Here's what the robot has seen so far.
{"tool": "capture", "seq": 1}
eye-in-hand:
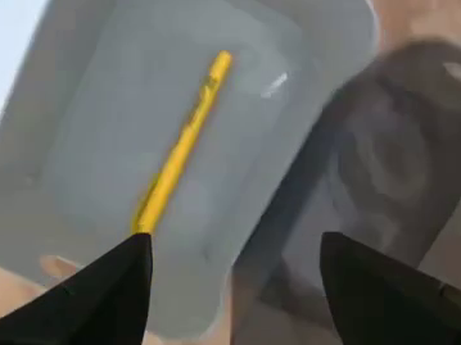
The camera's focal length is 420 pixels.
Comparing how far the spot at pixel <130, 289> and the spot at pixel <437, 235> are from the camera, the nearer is the spot at pixel <130, 289>.
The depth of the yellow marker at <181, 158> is 265 millimetres.
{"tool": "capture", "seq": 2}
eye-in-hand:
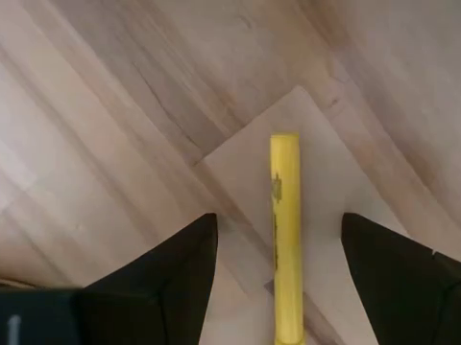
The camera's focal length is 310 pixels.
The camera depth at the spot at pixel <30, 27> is 105 millimetres.
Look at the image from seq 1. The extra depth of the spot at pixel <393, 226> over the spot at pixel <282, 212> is 67 millimetres.
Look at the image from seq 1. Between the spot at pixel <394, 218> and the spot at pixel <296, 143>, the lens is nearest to the spot at pixel <296, 143>.
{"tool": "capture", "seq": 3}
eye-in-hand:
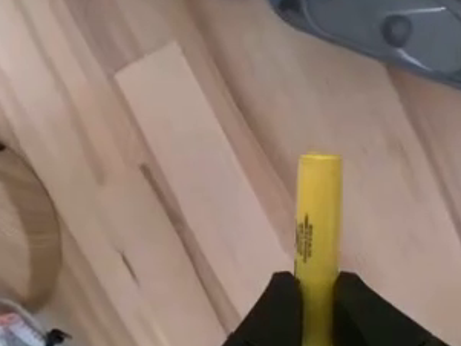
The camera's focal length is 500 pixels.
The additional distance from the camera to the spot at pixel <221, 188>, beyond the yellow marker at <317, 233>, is 189 millimetres.
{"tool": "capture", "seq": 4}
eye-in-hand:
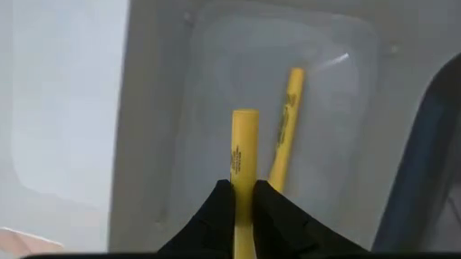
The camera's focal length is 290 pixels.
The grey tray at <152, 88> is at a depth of 163 millimetres.
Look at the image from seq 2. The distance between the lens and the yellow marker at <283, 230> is 102 millimetres.
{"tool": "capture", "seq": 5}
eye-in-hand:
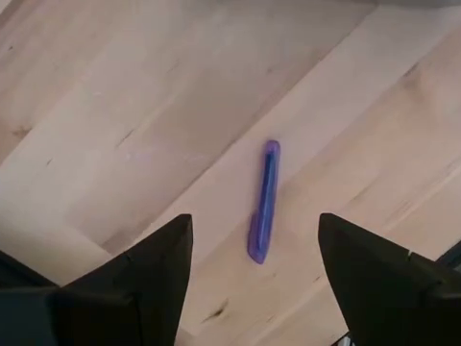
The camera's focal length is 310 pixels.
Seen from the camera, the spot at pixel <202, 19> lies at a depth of 176 millimetres.
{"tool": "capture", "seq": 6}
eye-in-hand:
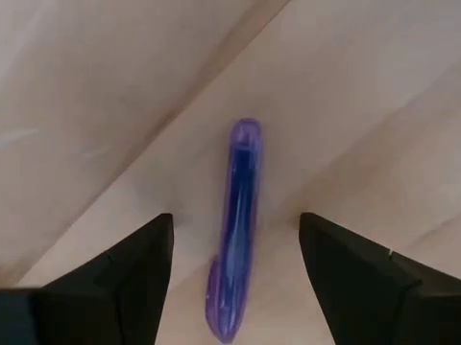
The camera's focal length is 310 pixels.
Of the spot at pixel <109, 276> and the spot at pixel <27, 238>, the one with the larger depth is the spot at pixel <27, 238>.
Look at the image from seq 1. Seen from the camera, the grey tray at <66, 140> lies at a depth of 263 millimetres.
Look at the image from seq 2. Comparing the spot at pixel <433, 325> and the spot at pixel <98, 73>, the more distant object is the spot at pixel <98, 73>.
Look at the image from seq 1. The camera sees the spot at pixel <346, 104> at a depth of 211 millimetres.
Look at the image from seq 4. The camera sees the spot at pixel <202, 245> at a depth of 59 millimetres.
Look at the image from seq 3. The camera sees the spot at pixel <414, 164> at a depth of 263 millimetres.
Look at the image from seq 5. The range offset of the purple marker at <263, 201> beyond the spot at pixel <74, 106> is 35 millimetres.
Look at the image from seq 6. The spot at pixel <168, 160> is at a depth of 106 millimetres.
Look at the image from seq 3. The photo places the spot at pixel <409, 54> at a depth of 254 millimetres.
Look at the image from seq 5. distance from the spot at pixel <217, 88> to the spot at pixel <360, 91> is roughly 94 millimetres
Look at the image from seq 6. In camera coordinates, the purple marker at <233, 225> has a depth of 110 millimetres.
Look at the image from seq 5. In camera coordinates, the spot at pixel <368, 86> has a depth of 203 millimetres.
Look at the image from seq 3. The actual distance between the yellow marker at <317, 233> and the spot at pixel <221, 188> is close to 190 millimetres.
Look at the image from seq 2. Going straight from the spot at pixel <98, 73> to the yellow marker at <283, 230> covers 80 millimetres.
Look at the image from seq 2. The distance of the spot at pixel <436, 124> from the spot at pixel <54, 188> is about 134 millimetres.
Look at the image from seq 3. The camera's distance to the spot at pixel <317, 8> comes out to 259 millimetres.
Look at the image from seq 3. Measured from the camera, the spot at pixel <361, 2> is 255 millimetres away.
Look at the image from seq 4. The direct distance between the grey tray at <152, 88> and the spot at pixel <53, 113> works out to 114 millimetres.
